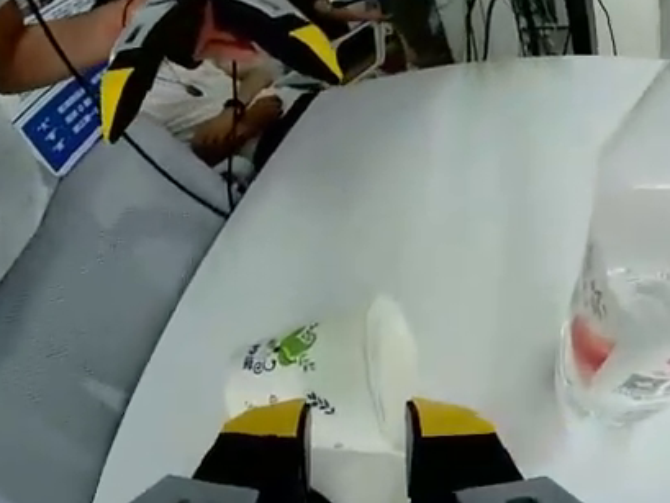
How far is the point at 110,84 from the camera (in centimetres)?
14.4

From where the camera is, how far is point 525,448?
12.2 centimetres

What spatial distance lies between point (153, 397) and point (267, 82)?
41.65 inches

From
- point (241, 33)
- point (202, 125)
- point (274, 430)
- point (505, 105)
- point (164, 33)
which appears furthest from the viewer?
point (202, 125)

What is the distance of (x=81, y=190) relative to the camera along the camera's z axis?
0.262m

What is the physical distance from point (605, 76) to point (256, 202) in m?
0.415

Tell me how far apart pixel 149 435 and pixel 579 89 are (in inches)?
19.77

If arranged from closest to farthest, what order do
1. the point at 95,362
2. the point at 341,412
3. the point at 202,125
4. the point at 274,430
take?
the point at 274,430 < the point at 341,412 < the point at 95,362 < the point at 202,125

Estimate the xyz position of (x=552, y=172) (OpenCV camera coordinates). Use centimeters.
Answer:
(16.0, -5.8, 21.4)

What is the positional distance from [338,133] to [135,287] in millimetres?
270

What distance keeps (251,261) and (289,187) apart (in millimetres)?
93

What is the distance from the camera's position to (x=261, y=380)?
0.142 m

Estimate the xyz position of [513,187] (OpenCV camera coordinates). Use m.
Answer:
(0.128, -0.046, 0.223)

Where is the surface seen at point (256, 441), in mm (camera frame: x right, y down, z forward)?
(-22, 52, 82)

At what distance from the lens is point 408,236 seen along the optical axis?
236mm

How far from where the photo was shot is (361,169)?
0.311m

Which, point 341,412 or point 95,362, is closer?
point 341,412

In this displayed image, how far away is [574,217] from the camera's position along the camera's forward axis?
184 millimetres

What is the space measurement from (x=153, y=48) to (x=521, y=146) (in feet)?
0.933

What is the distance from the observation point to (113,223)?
27.7cm

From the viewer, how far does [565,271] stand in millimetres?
167

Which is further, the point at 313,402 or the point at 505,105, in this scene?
the point at 505,105
